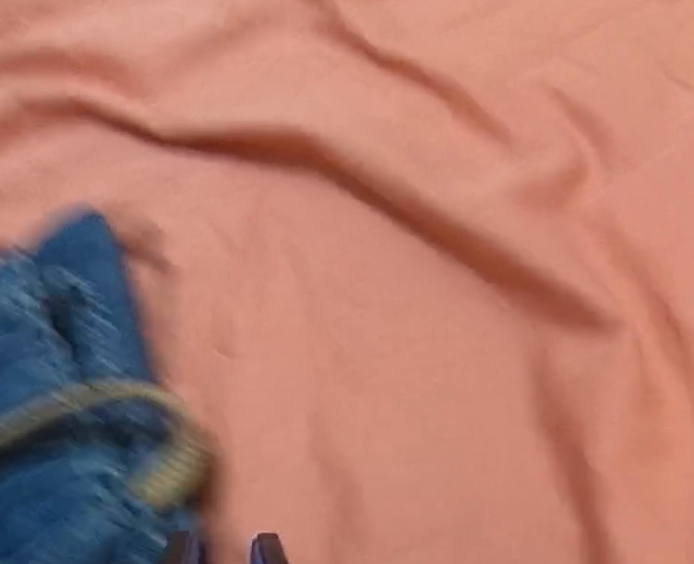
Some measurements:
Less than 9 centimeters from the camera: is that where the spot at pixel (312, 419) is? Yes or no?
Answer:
No.
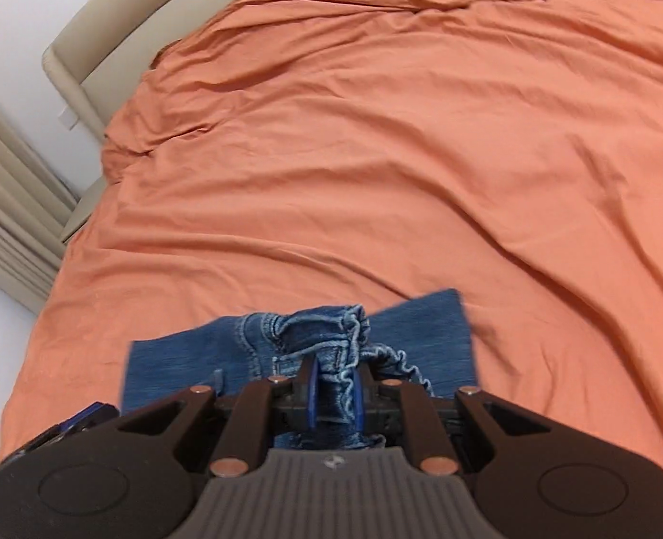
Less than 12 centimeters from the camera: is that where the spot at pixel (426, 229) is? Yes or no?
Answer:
No.
